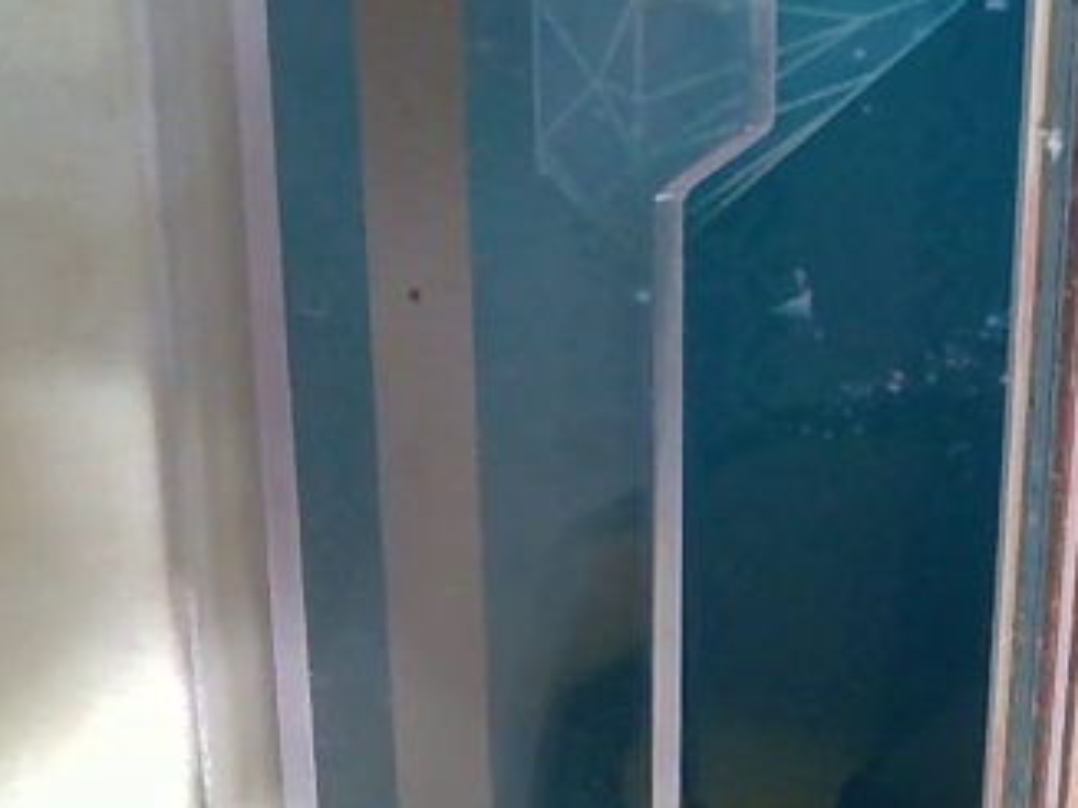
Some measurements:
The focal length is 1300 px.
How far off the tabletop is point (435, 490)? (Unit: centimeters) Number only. 2.0
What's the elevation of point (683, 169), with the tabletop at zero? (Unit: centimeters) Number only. 4.0
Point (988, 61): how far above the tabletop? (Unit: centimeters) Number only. 5.8
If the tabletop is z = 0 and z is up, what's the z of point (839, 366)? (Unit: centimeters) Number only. 5.0
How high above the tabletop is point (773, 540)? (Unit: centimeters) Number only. 4.6
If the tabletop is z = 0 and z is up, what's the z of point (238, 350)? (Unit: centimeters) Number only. 0.0
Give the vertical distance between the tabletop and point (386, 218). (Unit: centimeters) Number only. 1.7
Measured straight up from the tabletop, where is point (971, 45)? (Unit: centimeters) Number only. 5.7
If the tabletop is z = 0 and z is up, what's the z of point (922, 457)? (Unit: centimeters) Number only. 5.5
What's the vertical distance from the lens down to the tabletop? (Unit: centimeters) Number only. 9.8
